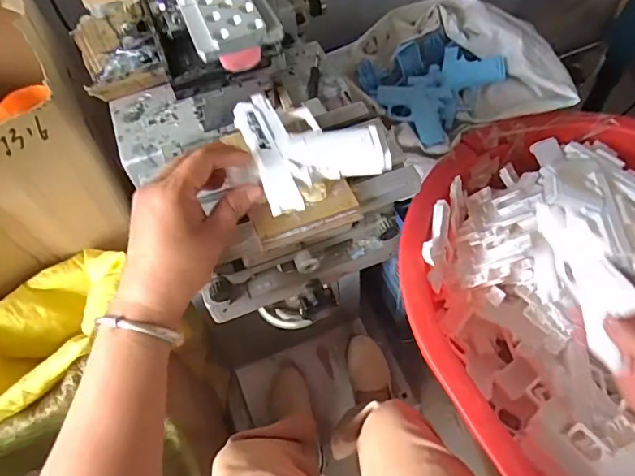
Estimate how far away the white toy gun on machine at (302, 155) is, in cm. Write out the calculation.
Opposite edges: (255, 176), (376, 125)
True size ≈ 10.9 cm
Size in the image = sqrt((376 - 255)^2 + (176 - 125)^2) = 131 px
Focal length ≈ 470 px
Depth = focal length * true size / size in the image = 470 * 10.9 / 131 = 39.1 cm
